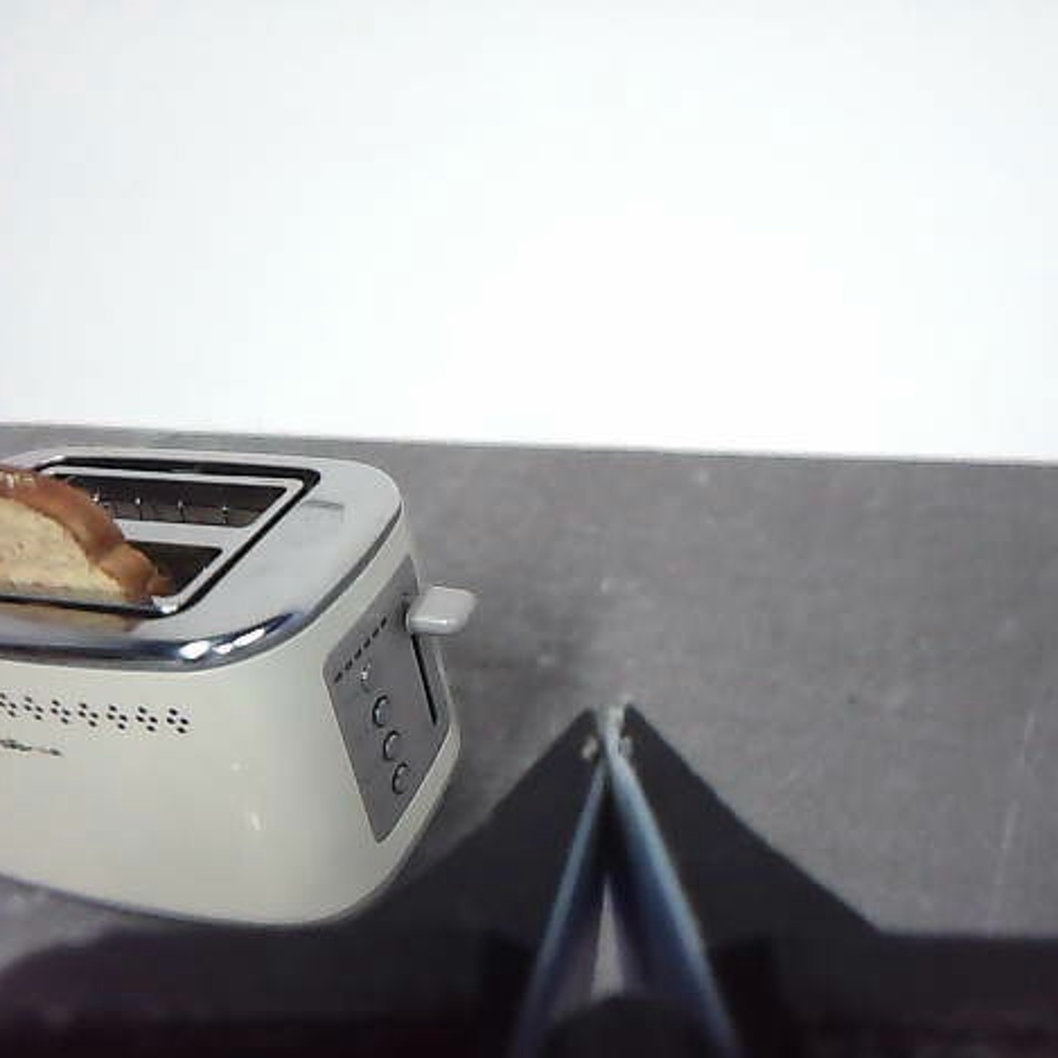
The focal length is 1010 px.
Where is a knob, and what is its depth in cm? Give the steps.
Position in the image: (438, 605)
Edges: (409, 610), (472, 610)
Size in pixels = 472 - 409 = 63 px
Actual size ≈ 2.8 cm
Distance = focal length · actual size / size in pixels = 1010 · 2.8 / 63 = 44.9 cm
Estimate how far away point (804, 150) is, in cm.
71.2
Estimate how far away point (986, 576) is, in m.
0.660
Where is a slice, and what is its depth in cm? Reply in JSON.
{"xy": [19, 535], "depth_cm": 40.0}
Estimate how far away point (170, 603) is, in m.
0.398
